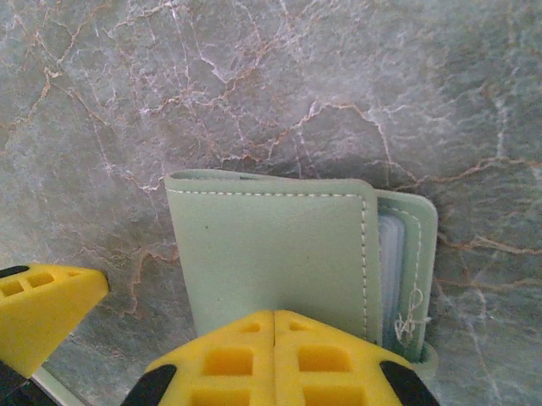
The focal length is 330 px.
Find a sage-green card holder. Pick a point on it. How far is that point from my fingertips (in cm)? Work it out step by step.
Where the fingertips would meet: pixel (275, 324), depth ≈ 9.3 cm
Sage-green card holder: pixel (272, 243), depth ≈ 9.0 cm
Forward = object depth − fingertip depth = 9.0 − 9.3 = -0.3 cm
Right of the fingertips ≈ -0.1 cm
Down from the fingertips ≈ -2.4 cm
Distance = √(forward² + right² + down²) = √((-0.3)² + (-0.1)² + (-2.4)²) = 2.4 cm
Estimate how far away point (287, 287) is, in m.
0.092
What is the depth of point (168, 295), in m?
0.152
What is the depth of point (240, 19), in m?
0.093
